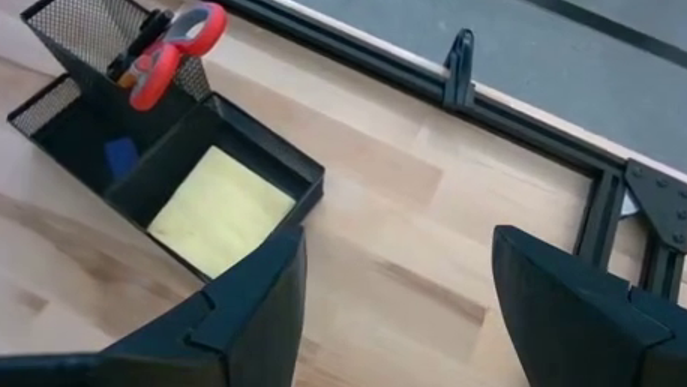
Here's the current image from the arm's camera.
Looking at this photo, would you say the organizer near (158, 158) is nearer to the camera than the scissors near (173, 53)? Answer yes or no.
no
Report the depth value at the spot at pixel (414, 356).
0.341 metres
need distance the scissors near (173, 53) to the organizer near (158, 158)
0.112 metres
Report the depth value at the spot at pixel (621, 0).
1.628 metres
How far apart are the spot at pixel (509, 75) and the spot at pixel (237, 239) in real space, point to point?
1.332 metres
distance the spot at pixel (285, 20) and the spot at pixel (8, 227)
0.268 metres
